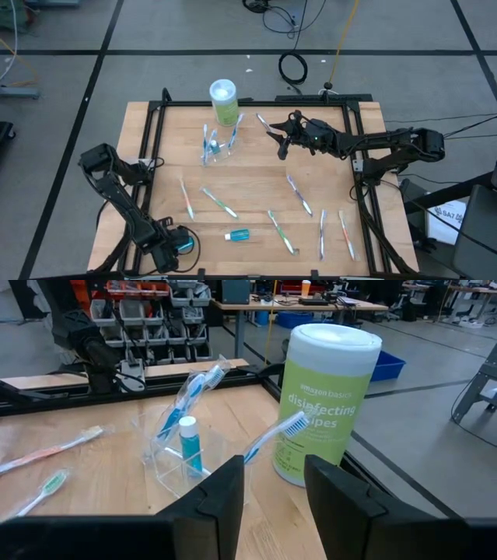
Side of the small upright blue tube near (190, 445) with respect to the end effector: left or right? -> left
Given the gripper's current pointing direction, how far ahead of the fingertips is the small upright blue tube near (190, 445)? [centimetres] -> 20.6 centimeters
